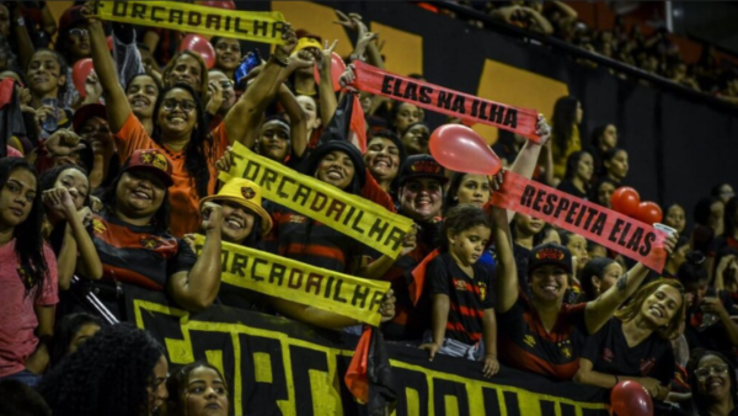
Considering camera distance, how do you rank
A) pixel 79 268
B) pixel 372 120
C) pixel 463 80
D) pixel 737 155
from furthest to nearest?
pixel 737 155, pixel 463 80, pixel 372 120, pixel 79 268

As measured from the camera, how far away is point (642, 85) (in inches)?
901

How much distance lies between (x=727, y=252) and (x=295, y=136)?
20.4ft

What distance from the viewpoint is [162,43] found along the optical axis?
15.8 meters

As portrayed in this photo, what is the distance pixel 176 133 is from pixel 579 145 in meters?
9.25

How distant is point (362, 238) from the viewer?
10.6m

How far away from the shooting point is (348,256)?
10993 mm

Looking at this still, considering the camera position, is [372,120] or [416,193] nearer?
[416,193]

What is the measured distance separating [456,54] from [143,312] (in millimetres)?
11291

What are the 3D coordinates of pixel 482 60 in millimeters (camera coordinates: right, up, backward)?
(1067, 1379, -20346)

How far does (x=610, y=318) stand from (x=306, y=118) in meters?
2.12

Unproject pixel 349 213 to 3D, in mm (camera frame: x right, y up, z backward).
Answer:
(-93, -27, -10569)

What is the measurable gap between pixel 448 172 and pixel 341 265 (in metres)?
4.81

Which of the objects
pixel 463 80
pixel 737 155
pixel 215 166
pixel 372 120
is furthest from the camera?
pixel 737 155

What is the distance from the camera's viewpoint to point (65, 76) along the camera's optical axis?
42.6 feet

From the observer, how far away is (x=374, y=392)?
32.2 feet

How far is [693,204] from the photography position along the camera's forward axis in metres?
23.2

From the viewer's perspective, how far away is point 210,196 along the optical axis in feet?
33.1

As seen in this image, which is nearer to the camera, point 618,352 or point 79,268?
point 79,268

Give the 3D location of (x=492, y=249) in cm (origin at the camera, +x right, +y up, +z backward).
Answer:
(70, -23, -1237)

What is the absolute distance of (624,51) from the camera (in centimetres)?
2419

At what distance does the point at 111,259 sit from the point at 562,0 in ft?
60.3
